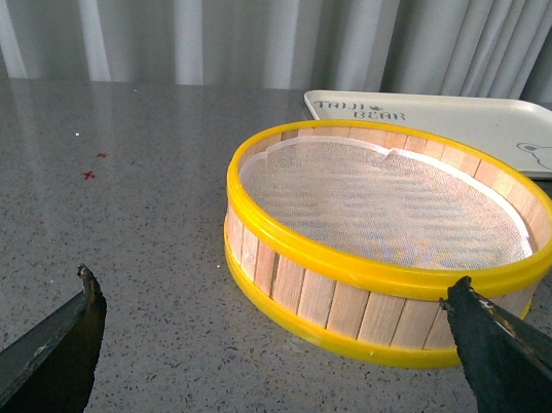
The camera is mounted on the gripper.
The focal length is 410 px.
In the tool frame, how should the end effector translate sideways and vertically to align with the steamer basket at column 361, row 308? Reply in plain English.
Aligning the claw with the steamer basket at column 361, row 308 in the end effector's frame takes 5.7 cm to the right and 8.2 cm down.
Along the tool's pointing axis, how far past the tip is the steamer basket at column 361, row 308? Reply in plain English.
Counting only the direction the gripper points, the steamer basket at column 361, row 308 is ahead of the jaw tips by 8.3 cm.
